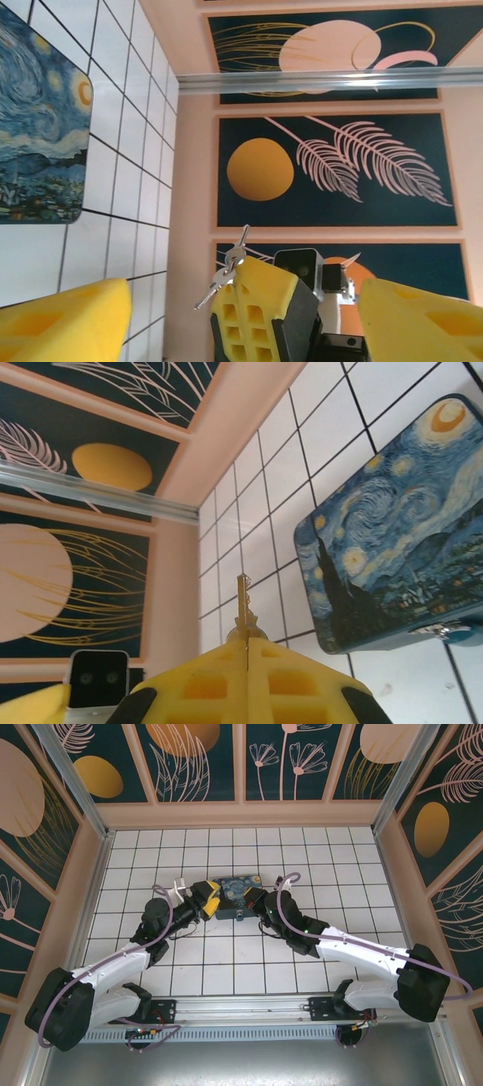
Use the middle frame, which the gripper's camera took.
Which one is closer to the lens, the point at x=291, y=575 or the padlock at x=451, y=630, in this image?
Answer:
The padlock at x=451, y=630
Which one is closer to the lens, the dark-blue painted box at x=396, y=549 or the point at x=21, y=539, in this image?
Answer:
The dark-blue painted box at x=396, y=549
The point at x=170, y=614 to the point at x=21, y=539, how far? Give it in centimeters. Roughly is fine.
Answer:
37 centimeters
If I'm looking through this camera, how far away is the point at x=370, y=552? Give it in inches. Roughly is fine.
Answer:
9 inches
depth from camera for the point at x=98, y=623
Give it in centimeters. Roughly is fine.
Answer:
65 centimeters
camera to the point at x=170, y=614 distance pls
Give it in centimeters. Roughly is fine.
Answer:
73 centimeters
